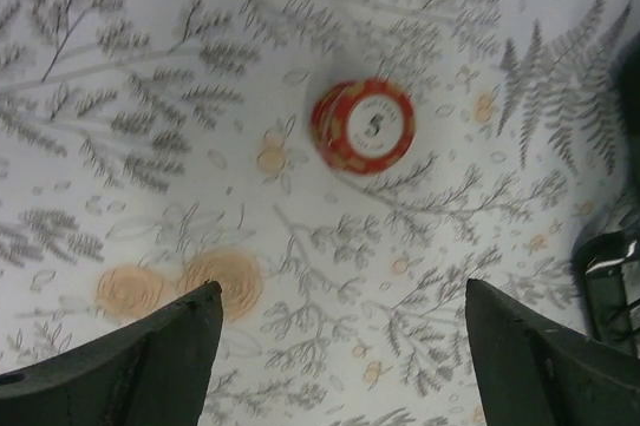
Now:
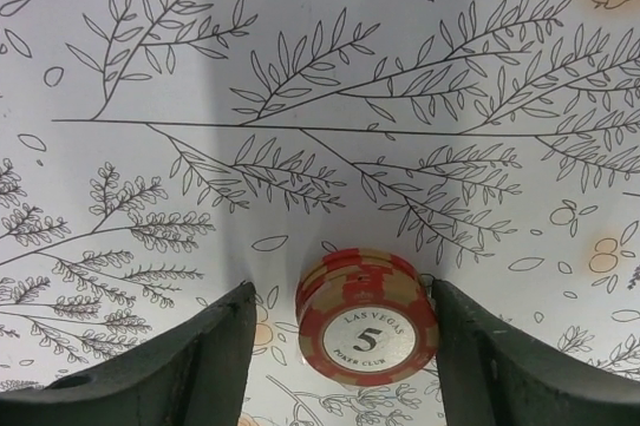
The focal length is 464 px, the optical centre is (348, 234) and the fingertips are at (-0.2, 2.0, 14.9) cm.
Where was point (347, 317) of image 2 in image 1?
[364, 104]
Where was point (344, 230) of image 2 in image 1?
[344, 72]
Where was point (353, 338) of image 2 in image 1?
[363, 124]
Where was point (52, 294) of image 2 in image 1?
[115, 109]
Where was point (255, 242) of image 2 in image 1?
[287, 75]
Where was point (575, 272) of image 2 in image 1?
[470, 119]
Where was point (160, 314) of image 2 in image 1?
[201, 136]
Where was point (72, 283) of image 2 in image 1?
[136, 100]
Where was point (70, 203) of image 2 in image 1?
[159, 24]
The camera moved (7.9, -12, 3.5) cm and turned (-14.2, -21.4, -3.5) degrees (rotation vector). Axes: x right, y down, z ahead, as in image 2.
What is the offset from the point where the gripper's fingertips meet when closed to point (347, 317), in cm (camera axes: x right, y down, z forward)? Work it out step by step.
Match in image 1: (364, 104)
Lens distortion: small
Corrected for the turn = (364, 104) rotated by (14.2, 21.4, 3.5) degrees = (577, -47)
Disparity in y = -47 - 317 = -364 px
Pixels from centre = -47 - 234 = -281 px
Depth = (focal length * move down - pixels from centre * move ahead) / disparity = (464 * (-12) - (-281) * 3.5) / (-364) = (-5568 - (-983.5)) / (-364) = -4584.5 / (-364) = 12.6 cm
Right of the camera = (x - centre x) * depth / focal length = (347 - 348) * 12.6 / 464 = 0.0 cm
Down from the camera = (y - centre y) * depth / focal length = (317 - 234) * 12.6 / 464 = 2.3 cm
From the fingertips = (right, down, depth) - fingertips = (0.0, 2.3, 12.6) - (-0.2, 2.0, 14.9) = (0.2, 0.3, -2.3) cm
Between the fingers? maybe
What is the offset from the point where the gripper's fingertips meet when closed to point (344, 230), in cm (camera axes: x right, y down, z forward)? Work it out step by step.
Match in image 1: (344, 72)
Lens distortion: small
Corrected for the turn = (344, 72) rotated by (14.2, 21.4, 3.5) degrees = (555, -88)
Disparity in y = -88 - 230 = -318 px
Pixels from centre = -88 - 234 = -322 px
Depth = (focal length * move down - pixels from centre * move ahead) / disparity = (464 * (-12) - (-322) * 3.5) / (-318) = (-5568 - (-1127)) / (-318) = -4441 / (-318) = 14.0 cm
Right of the camera = (x - centre x) * depth / focal length = (344 - 348) * 14.0 / 464 = -0.1 cm
Down from the camera = (y - centre y) * depth / focal length = (230 - 234) * 14.0 / 464 = -0.1 cm
From the fingertips = (right, down, depth) - fingertips = (-0.1, -0.1, 14.0) - (-0.2, 2.0, 14.9) = (0.1, -2.1, -0.9) cm
Between the fingers? no
